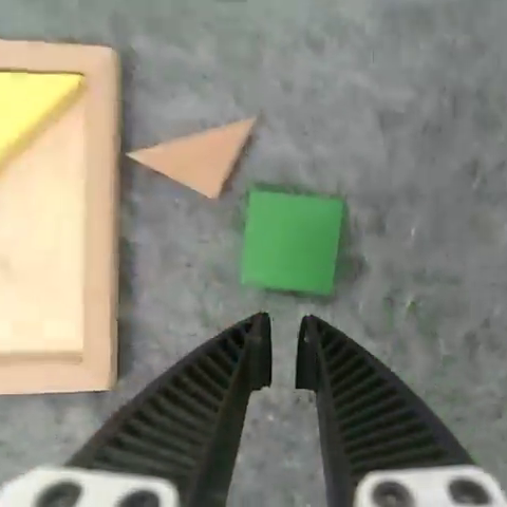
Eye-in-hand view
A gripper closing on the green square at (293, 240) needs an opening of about 3.6 centimetres.
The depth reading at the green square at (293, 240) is 18.0 centimetres.
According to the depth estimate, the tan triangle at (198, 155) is 18.0 centimetres from the camera.
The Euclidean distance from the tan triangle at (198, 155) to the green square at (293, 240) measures 4.8 centimetres.
